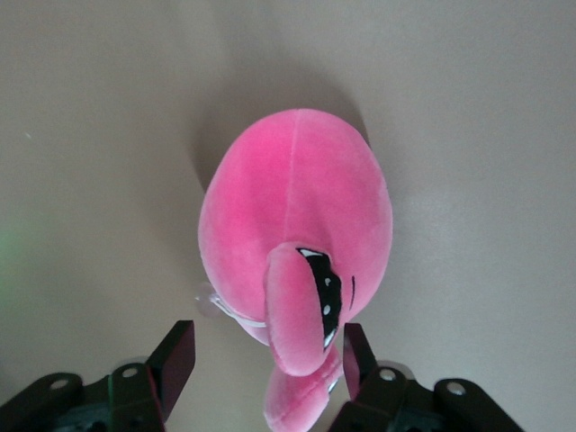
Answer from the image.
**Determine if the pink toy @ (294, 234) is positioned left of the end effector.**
no

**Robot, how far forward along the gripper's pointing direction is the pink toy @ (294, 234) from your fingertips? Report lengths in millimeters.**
30 mm

